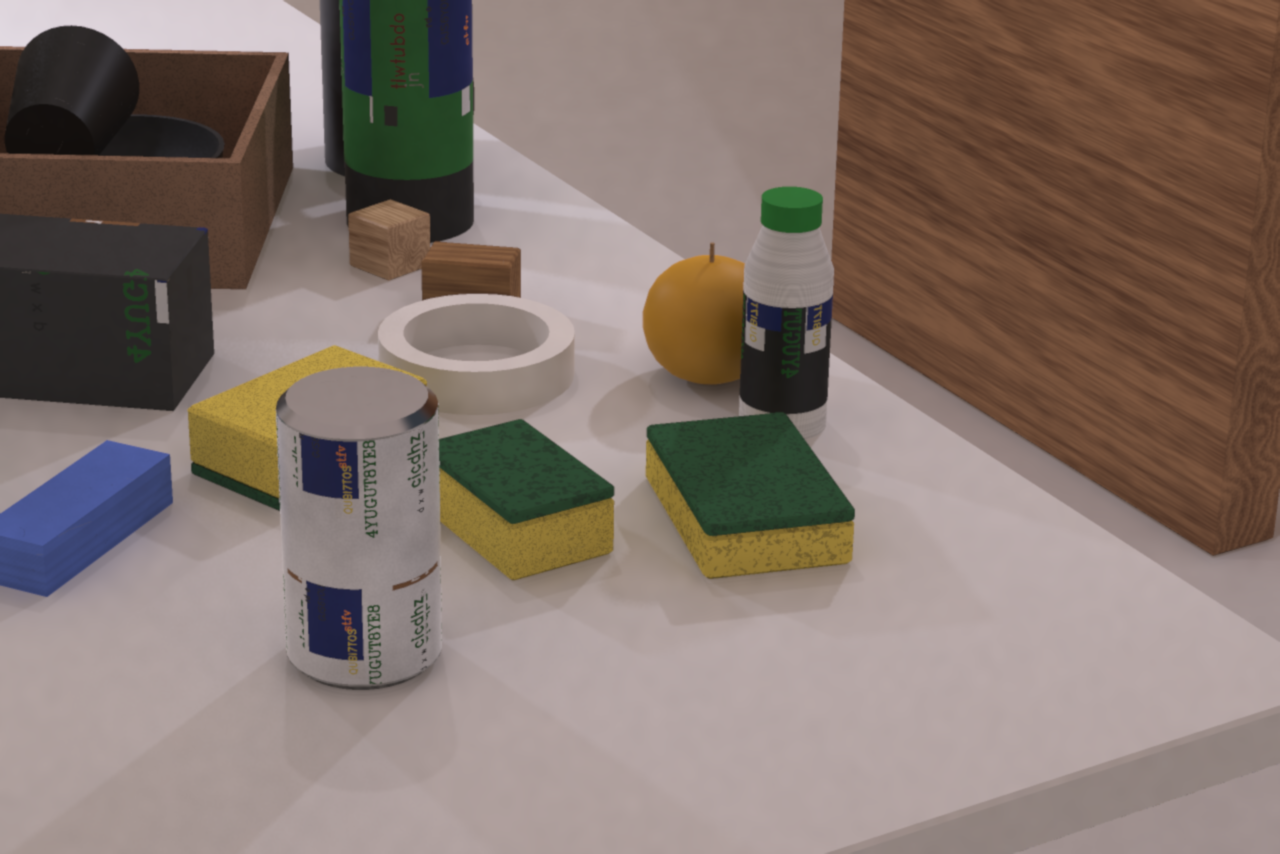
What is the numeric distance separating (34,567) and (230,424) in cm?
12.9

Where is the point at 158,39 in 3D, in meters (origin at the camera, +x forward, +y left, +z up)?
(1.951, 0.343, 0.276)

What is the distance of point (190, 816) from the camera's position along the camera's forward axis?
1.06 m

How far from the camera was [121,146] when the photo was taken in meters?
1.67

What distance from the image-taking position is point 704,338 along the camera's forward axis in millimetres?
1392

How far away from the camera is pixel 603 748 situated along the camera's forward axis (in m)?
1.11

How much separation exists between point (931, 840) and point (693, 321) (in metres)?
0.40

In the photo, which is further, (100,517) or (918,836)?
(100,517)

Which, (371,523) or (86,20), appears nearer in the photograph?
(371,523)

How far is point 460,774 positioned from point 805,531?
0.748 feet

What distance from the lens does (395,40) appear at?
154.9cm

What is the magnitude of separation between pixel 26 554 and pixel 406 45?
459 mm

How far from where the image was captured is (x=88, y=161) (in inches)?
59.24

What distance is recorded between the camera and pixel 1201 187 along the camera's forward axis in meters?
2.51

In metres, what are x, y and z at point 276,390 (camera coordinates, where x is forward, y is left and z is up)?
(1.327, 0.176, 0.018)

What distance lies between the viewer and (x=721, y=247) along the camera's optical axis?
331.0 cm

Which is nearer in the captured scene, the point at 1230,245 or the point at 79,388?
the point at 79,388
